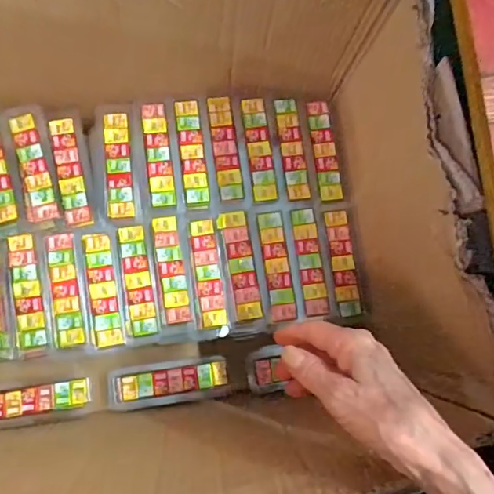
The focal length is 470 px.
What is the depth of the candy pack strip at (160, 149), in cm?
54.3
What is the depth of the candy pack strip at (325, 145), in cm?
55.2
